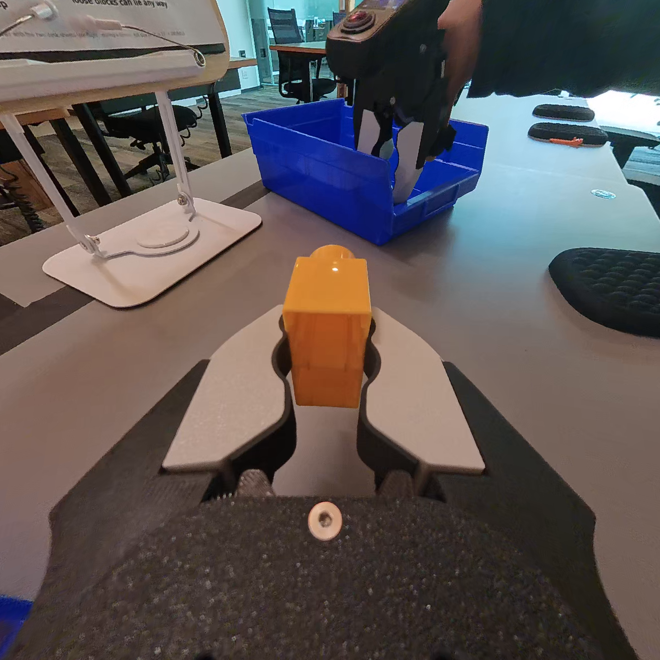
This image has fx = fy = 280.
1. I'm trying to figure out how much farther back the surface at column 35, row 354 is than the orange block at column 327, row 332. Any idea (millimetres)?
133 mm
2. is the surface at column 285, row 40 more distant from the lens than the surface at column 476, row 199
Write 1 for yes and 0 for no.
1
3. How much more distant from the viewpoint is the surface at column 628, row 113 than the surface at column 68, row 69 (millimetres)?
2916 mm
